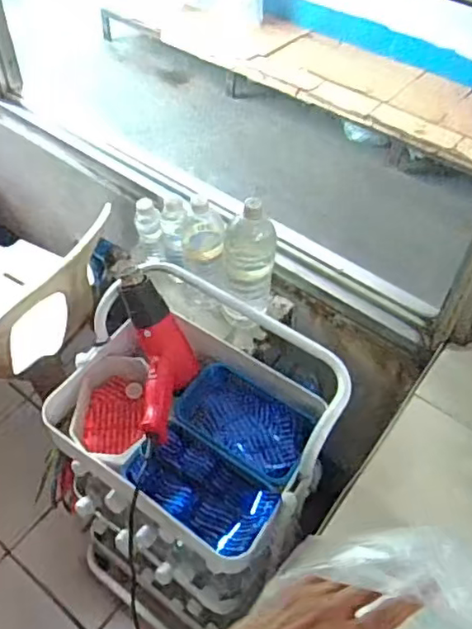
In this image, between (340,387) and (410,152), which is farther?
(410,152)

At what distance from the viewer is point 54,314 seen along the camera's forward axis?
1604 mm

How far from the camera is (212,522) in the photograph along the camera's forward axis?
0.906 metres

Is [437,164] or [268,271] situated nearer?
[268,271]

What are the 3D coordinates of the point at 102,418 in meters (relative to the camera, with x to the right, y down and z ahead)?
(-0.228, 0.176, 1.030)

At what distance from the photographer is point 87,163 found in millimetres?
1403

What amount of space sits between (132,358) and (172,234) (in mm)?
237

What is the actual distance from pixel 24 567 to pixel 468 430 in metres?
1.144

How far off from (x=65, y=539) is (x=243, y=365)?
0.779 m

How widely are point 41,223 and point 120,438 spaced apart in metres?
0.893

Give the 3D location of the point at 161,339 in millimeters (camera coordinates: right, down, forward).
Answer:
(-124, 41, 991)

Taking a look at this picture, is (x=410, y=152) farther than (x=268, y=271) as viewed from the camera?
Yes

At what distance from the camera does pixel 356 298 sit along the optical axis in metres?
1.144

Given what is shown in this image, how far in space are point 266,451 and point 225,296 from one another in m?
0.267

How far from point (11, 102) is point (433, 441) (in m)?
1.306

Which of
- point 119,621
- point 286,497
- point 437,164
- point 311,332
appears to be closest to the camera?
point 286,497

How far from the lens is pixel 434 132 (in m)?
2.634

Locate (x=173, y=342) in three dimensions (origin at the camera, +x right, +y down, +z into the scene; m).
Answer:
(-0.104, 0.047, 1.000)

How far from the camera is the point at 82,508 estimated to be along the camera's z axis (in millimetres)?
1131

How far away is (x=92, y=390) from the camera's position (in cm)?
102.3

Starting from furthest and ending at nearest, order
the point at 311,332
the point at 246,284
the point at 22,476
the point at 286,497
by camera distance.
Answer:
the point at 22,476, the point at 311,332, the point at 246,284, the point at 286,497

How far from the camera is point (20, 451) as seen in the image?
5.614 feet

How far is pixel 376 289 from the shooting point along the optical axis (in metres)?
1.126
